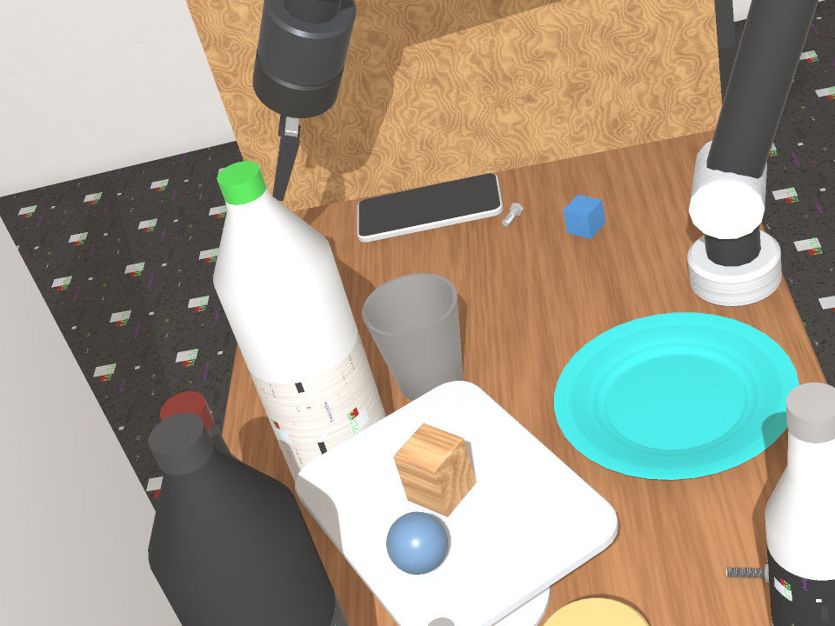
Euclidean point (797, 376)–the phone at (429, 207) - 46.6 centimetres
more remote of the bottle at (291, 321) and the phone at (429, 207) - the phone
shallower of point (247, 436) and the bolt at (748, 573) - the bolt at (748, 573)
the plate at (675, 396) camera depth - 100.7 centimetres
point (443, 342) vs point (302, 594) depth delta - 35.2 centimetres
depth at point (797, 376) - 97.7 centimetres
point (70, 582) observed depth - 139.8 centimetres
